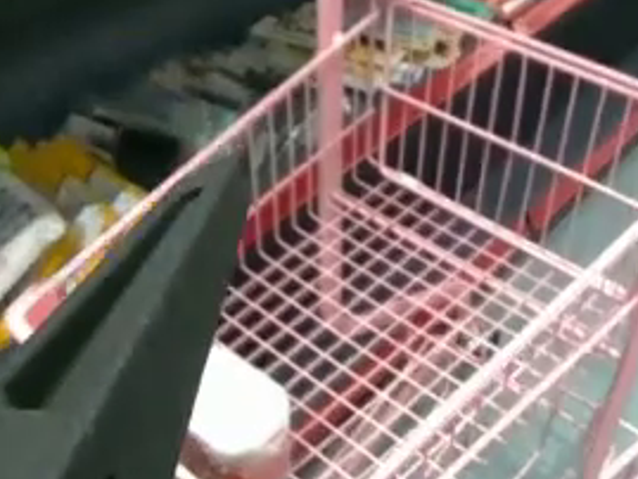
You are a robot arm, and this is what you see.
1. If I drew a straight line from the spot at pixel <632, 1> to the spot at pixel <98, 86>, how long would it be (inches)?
approximately 55.6 inches
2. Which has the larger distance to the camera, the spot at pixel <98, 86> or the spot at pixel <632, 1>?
the spot at pixel <632, 1>
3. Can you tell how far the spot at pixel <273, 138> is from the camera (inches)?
approximately 40.0 inches
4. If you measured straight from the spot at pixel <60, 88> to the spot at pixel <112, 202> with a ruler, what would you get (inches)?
approximately 9.1 inches
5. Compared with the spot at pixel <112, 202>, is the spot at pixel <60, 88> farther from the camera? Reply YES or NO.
YES
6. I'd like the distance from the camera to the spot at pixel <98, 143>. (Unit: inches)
approximately 41.1 inches
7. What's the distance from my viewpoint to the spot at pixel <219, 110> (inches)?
approximately 40.5 inches
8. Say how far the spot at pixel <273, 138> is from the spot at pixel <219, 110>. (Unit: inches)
approximately 3.1 inches
